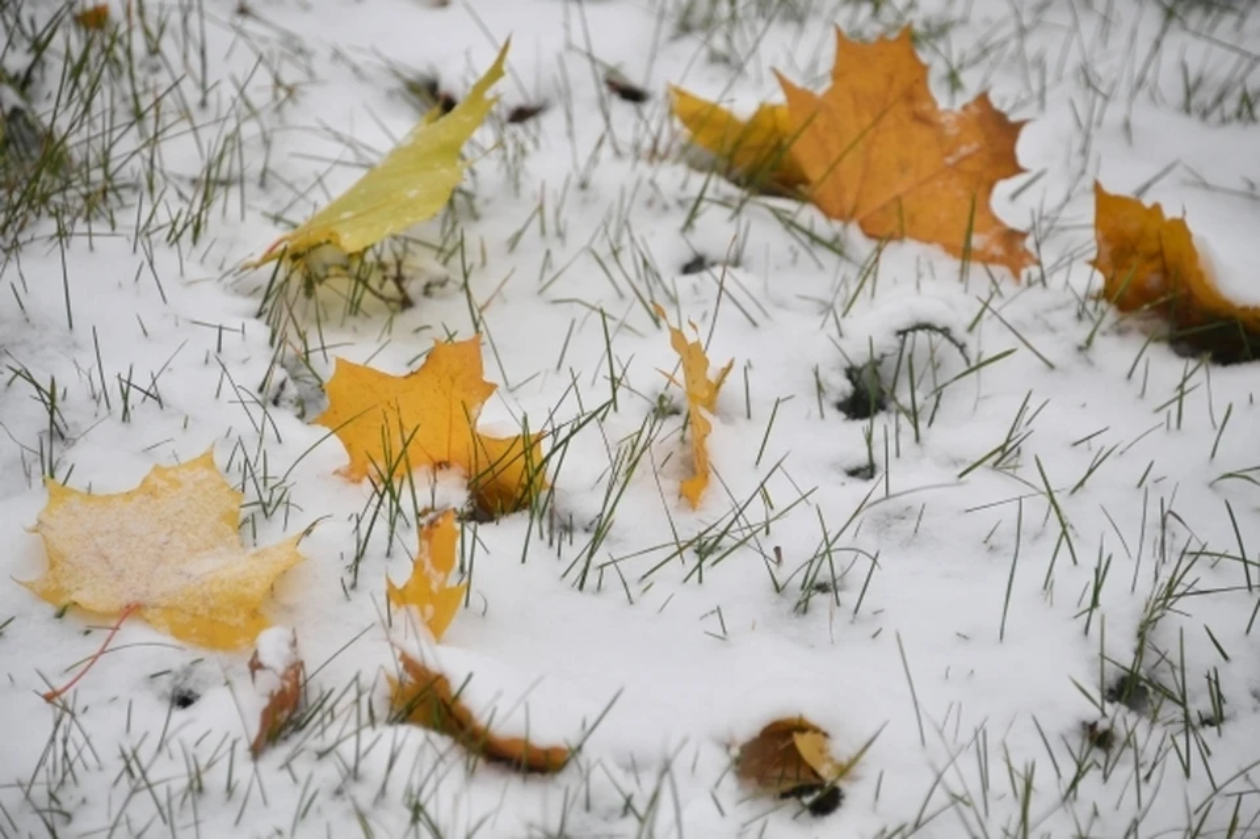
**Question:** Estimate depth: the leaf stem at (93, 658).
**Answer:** 26.4in.

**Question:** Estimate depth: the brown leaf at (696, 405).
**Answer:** 30.1in.

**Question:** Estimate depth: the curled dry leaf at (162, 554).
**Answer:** 27.5in.

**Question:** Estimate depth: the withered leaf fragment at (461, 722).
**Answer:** 25.9in.

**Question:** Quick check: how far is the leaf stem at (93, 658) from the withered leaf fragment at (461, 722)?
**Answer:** 5.8in.

